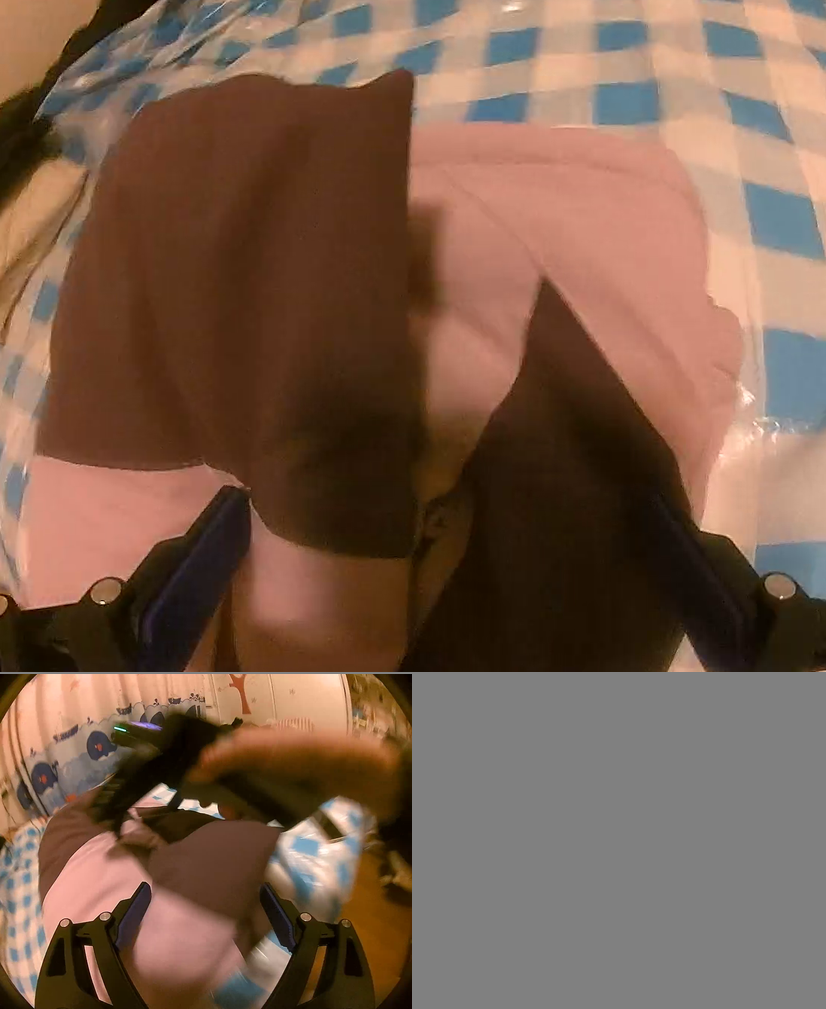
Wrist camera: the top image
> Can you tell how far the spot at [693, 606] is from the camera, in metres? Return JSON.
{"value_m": 0.067}
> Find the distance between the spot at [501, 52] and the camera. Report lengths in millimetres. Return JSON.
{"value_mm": 410}
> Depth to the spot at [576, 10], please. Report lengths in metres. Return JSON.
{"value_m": 0.389}
